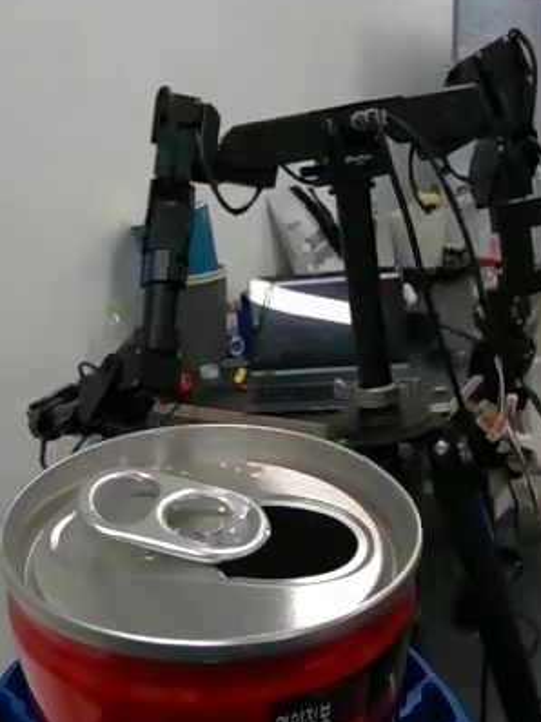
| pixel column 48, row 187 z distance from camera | 153 cm. |
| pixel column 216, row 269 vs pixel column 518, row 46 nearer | Pixel column 518, row 46. |
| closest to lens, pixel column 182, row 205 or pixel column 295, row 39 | Pixel column 182, row 205. |
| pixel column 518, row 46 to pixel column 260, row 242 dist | 172 cm. |
